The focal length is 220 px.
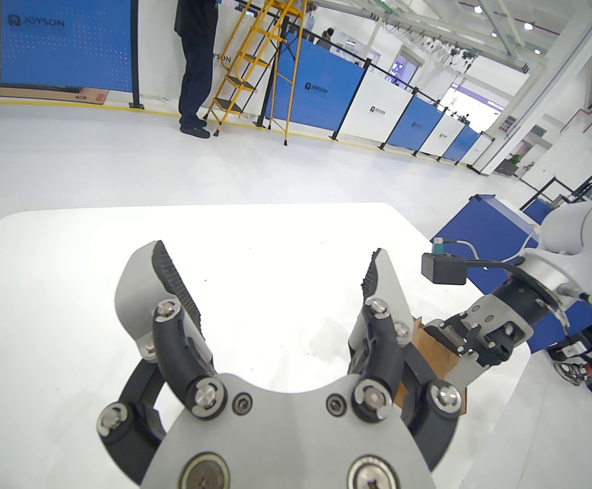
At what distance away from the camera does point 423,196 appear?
3.180 meters

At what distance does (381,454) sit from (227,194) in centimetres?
176.1

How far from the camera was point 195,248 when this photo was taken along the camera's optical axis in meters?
0.383

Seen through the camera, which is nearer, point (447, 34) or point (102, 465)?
point (102, 465)

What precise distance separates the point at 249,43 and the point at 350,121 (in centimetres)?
218.0

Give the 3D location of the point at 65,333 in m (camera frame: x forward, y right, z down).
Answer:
(0.236, -0.256, 0.095)

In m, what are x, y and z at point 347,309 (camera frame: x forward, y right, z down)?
(0.408, 0.109, 0.109)

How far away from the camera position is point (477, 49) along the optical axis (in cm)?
458.7

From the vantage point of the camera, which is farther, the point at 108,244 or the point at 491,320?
the point at 108,244

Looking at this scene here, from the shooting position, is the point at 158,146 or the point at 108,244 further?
the point at 158,146

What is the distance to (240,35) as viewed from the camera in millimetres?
2117

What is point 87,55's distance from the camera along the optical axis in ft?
5.636

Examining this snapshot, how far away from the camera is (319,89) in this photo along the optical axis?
293.9 cm

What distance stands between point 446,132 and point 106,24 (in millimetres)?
5910

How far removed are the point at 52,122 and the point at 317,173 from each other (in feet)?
7.732

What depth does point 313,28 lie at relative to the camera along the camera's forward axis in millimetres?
4006

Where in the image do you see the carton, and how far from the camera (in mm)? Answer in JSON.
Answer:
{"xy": [436, 354], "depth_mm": 292}

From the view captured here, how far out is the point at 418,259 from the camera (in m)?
0.618
